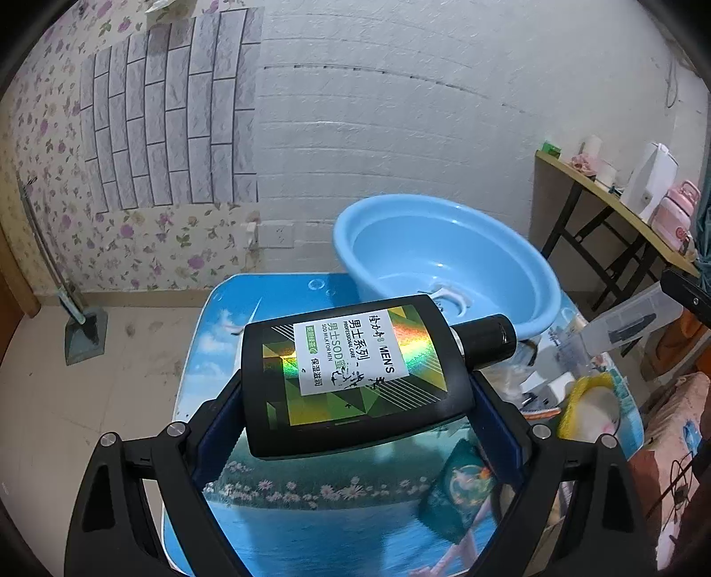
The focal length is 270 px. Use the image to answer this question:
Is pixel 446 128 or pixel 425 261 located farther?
pixel 446 128

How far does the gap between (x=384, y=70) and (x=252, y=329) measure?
28.76 inches

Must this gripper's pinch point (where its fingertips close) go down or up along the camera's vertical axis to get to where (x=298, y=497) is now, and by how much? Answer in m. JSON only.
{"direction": "down", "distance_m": 0.116}

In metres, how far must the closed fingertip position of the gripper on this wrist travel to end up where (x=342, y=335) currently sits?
0.03

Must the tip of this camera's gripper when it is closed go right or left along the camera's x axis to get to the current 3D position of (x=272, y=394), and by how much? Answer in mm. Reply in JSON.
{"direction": "left", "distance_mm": 30}

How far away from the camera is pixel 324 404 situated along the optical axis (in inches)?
3.55

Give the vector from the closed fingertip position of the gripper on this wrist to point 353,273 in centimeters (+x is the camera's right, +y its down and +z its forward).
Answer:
(-0.3, -5.4, 8.5)

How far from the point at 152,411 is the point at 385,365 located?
3.104ft

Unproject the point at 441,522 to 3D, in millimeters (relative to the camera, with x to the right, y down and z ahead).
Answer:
(64, 172, 148)

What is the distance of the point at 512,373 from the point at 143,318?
49.23 inches

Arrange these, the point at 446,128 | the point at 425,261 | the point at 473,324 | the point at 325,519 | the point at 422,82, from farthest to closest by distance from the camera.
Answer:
the point at 446,128 > the point at 422,82 > the point at 425,261 > the point at 325,519 > the point at 473,324

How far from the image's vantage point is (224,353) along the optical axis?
0.824 ft

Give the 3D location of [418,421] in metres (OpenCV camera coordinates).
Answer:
(0.022, 0.044, 0.088)

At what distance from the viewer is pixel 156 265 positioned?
822mm

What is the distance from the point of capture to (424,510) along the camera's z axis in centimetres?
15.7

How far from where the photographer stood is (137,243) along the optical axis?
74.2cm

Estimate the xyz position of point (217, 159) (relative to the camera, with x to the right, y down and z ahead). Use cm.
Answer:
(-39.3, -38.8, 62.6)

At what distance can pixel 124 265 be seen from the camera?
786mm

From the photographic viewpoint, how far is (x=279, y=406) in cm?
8.8

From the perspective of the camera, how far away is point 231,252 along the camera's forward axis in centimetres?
85.2

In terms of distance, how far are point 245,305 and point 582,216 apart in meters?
1.31

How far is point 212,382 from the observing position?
224mm

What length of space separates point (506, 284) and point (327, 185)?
59.1cm

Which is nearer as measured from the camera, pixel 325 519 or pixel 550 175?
pixel 325 519

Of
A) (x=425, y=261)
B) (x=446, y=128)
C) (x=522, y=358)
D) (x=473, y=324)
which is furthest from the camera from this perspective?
(x=446, y=128)

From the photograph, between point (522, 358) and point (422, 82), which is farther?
point (422, 82)

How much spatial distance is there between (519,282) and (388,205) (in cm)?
19.9
